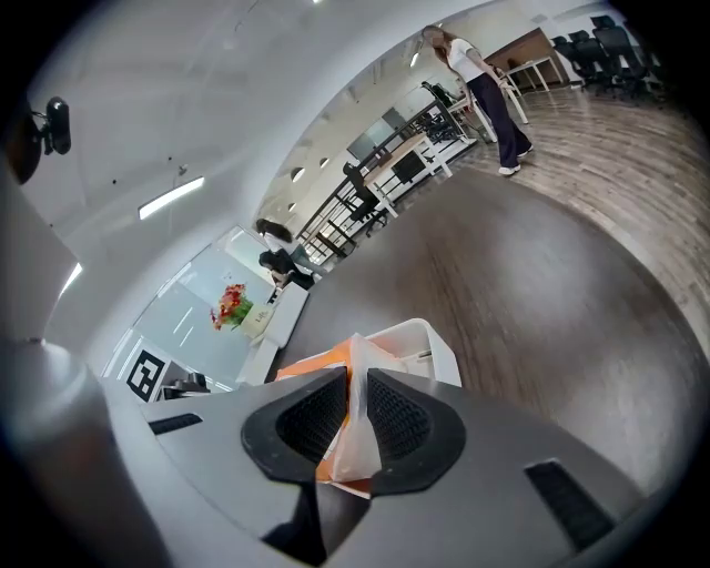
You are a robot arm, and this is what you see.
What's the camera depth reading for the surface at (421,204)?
15.5 in

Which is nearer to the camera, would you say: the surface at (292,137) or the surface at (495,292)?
the surface at (495,292)

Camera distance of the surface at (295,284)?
25.5 in

